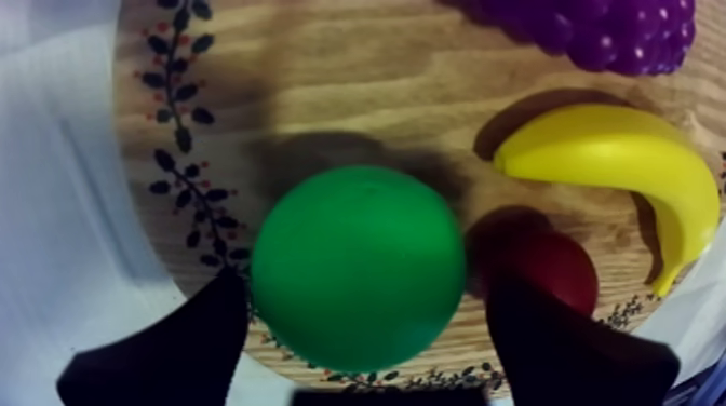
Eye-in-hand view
farther from camera: the point at <715, 298> than the point at <309, 170>?
Yes
farther from camera: the point at <526, 221> than the point at <400, 88>?
Yes
farther from camera: the point at <245, 193> than the point at <30, 374>?
No
Looking at this photo, what's the depth of the point at <11, 305> in mm?
162
Please determine how far apart the point at <309, 170> and the point at <11, 305> are. [mm]
183
If I drew a straight line from the point at <245, 193> to the point at <715, 298>, how long would it be in mm?
377
